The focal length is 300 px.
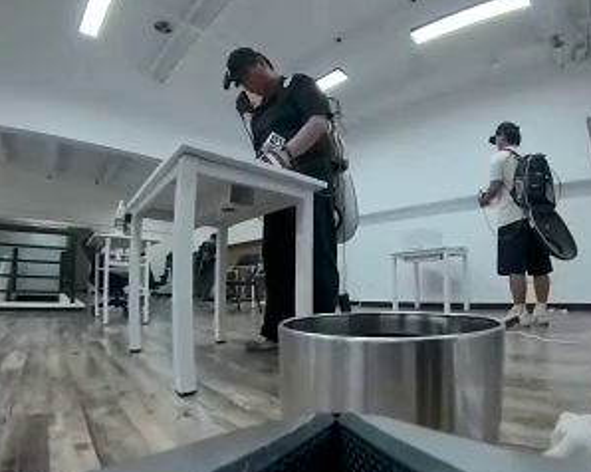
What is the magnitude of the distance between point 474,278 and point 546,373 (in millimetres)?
3072

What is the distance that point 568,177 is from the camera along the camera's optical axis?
2.663 meters

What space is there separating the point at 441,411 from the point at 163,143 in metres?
4.887

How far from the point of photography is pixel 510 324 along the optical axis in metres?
1.874

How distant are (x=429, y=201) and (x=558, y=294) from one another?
82.32 inches

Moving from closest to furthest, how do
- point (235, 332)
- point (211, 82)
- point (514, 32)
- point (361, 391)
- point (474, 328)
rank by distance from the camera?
1. point (361, 391)
2. point (474, 328)
3. point (235, 332)
4. point (514, 32)
5. point (211, 82)

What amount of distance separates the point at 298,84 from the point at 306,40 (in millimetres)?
2834

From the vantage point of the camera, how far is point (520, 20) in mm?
2509

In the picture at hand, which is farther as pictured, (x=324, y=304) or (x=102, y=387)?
(x=324, y=304)

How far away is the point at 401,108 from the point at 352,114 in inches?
32.19

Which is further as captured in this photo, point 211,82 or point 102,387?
point 211,82

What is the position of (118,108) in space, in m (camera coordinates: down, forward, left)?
(-1.833, 3.909, 2.511)

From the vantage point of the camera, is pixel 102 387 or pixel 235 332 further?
pixel 235 332

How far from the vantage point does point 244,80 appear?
153.2 cm

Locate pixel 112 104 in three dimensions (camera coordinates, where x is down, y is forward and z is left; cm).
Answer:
(-187.8, 385.2, 257.8)

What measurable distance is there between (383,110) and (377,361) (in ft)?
16.756

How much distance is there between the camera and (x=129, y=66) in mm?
4001

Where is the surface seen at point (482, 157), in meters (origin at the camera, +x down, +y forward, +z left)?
(-1.088, 3.452, -2.405)

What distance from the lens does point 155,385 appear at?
0.905 m

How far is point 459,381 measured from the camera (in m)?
0.187

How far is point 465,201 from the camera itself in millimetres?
3628

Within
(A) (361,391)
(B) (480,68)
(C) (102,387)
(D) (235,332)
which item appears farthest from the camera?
(B) (480,68)

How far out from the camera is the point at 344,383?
0.672 feet
